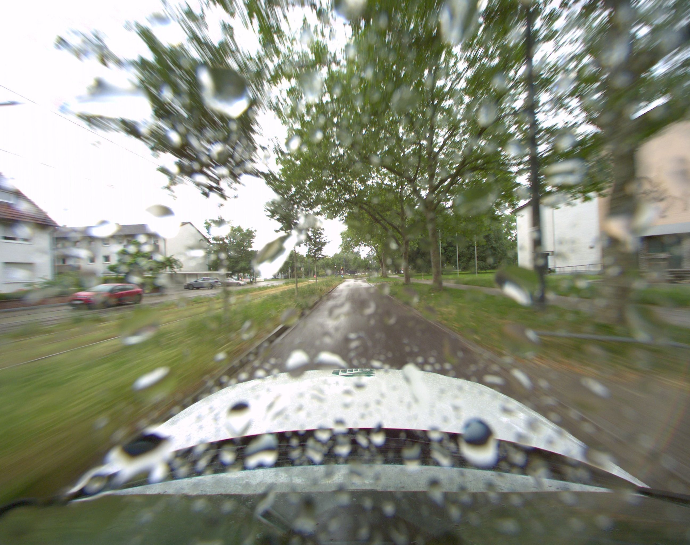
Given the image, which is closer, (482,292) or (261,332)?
(261,332)

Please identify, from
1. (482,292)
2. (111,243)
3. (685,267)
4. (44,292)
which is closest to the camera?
(482,292)

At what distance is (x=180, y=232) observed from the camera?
4510cm

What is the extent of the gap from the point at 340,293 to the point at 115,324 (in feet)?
41.8

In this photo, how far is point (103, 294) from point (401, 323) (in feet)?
62.3

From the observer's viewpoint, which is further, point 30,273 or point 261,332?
point 30,273

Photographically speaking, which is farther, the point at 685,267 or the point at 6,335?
the point at 685,267

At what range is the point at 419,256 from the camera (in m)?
50.0

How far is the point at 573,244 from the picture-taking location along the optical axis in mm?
28103

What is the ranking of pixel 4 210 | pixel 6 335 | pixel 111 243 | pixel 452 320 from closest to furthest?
pixel 452 320
pixel 6 335
pixel 4 210
pixel 111 243

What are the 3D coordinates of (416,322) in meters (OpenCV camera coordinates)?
(2.02, 1.55, 7.82)

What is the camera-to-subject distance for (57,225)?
828 inches

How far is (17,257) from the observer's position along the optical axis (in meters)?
18.8

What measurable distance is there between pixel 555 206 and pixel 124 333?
21809 millimetres

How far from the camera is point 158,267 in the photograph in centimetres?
2553

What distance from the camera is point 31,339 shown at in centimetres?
761

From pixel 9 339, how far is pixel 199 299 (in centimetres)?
993

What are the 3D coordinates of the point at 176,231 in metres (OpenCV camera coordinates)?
(-29.55, -6.66, 43.96)

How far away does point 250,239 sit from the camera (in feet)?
168

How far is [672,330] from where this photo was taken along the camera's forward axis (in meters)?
4.74

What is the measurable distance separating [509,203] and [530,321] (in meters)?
12.3

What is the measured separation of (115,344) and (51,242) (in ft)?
78.4

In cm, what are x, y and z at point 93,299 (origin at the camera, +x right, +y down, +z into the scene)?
(-1551, 170, 1560)
